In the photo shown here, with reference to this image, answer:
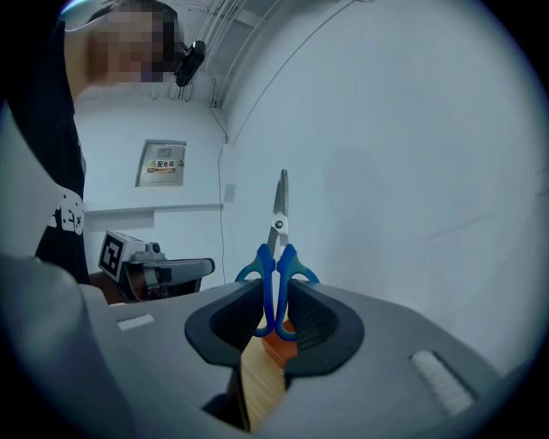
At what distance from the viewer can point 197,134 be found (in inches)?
49.24

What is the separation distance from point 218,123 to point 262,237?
1656 mm

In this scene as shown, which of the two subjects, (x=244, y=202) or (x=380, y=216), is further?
(x=244, y=202)

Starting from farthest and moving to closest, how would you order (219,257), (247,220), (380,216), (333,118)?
(219,257) → (247,220) → (333,118) → (380,216)

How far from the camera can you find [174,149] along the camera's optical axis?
1.092 m

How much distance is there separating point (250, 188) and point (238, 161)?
38.6cm

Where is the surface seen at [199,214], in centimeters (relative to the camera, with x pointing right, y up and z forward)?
(-73.5, 2.2, 114.3)

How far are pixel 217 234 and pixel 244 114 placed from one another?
3.917 ft

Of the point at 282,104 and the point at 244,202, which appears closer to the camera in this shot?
the point at 282,104

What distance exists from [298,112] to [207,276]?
141.6cm

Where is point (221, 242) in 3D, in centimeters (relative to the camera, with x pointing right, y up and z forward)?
(-53.0, -24.8, 120.6)

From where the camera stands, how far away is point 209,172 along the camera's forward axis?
1254 millimetres

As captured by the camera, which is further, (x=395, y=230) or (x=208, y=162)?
(x=208, y=162)

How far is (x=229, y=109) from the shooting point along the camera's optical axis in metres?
1.390

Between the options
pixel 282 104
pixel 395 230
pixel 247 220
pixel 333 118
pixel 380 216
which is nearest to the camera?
pixel 395 230

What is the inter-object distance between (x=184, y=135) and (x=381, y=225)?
186.1 centimetres

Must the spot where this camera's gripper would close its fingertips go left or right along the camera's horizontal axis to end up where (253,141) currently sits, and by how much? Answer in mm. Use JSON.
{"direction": "left", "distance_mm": 165}

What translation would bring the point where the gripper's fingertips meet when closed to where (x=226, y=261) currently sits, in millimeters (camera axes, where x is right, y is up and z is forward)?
(-472, -381, 1086)

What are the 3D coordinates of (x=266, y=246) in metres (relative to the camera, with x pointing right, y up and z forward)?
(-0.008, -0.026, 0.113)

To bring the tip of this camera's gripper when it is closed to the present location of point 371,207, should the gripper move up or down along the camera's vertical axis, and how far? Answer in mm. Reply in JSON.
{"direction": "up", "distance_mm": 81}

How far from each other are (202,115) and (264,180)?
153.3cm

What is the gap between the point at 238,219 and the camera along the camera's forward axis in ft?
3.818

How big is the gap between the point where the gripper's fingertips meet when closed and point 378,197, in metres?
0.394

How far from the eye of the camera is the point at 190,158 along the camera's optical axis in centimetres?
116.3

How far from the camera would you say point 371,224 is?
0.344 m

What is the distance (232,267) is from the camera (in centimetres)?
120.4

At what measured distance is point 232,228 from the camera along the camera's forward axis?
1.326 meters
